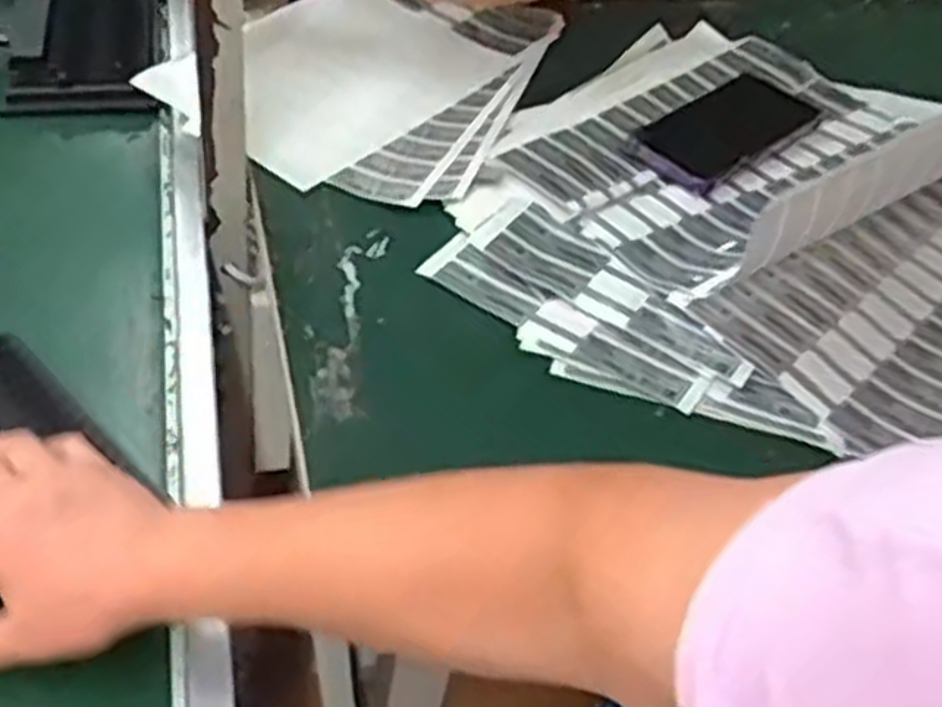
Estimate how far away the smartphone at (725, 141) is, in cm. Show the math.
Opposite edges: (631, 146), (820, 110)
Physical size across the view: about 14.2 cm
Size in pixels = sqrt((820 - 631)^2 + (146 - 110)^2) = 192 px
Focal length: about 1030 px
Distance = focal length * physical size / size in pixels = 1030 * 14.2 / 192 = 76.2 cm
